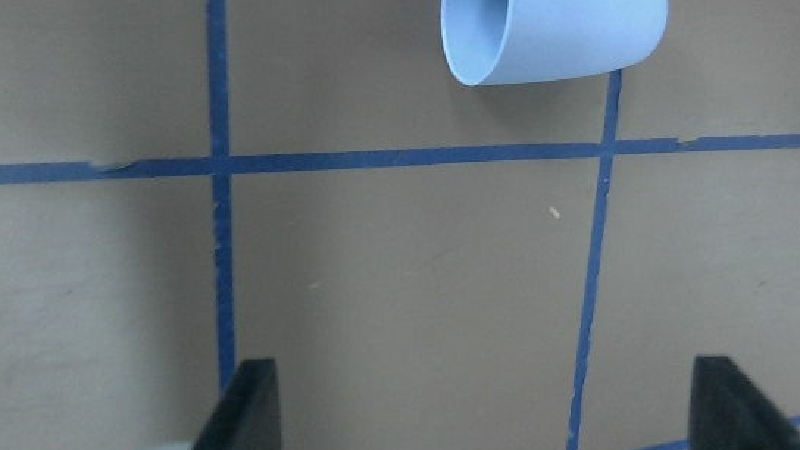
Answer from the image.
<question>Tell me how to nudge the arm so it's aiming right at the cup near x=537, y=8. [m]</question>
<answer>Right by 0.033 m, then up by 0.096 m.</answer>
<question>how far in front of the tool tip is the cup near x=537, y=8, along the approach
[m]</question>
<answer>0.189 m.</answer>
